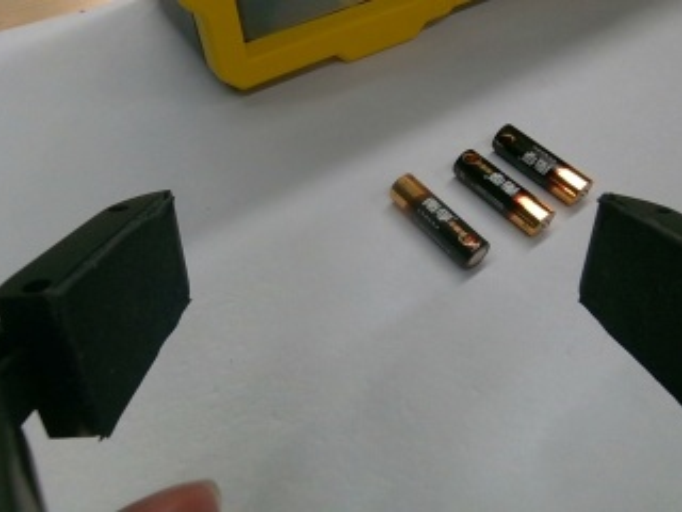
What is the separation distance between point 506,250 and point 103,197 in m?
0.186

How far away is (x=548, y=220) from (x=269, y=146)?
0.454 ft

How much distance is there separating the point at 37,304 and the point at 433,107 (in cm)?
22.5

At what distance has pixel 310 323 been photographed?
180 mm

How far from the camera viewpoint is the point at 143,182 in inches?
8.87

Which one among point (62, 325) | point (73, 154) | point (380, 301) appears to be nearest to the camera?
point (62, 325)

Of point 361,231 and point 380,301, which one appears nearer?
point 380,301

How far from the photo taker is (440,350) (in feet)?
0.563

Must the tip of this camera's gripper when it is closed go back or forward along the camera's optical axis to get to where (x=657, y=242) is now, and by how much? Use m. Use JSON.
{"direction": "back", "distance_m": 0.032}

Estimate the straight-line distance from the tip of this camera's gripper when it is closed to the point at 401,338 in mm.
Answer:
78

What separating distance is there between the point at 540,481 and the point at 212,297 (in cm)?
13.5

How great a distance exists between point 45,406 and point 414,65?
260 millimetres

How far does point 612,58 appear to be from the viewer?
27.3 cm

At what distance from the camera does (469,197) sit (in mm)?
213

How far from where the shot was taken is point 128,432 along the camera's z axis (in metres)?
0.160

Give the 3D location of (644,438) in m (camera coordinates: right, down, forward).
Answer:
(0.102, 0.061, 0.151)

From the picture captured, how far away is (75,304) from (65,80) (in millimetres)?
265

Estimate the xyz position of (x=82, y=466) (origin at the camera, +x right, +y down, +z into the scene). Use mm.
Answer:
(-85, 69, 155)

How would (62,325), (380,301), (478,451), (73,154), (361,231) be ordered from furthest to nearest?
1. (73,154)
2. (361,231)
3. (380,301)
4. (478,451)
5. (62,325)

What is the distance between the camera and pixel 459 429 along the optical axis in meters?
0.155

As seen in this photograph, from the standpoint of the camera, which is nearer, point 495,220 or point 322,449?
point 322,449

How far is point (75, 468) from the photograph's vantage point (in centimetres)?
15.4

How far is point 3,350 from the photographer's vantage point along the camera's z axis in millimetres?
66

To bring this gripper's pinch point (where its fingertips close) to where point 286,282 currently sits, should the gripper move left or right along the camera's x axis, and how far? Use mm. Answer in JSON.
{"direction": "left", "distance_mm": 31}

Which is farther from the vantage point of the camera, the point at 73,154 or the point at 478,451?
the point at 73,154

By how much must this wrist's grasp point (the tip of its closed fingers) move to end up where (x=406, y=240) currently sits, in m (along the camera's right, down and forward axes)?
(0.020, -0.002, 0.093)

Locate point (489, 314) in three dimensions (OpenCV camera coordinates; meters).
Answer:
(0.058, 0.023, 0.179)
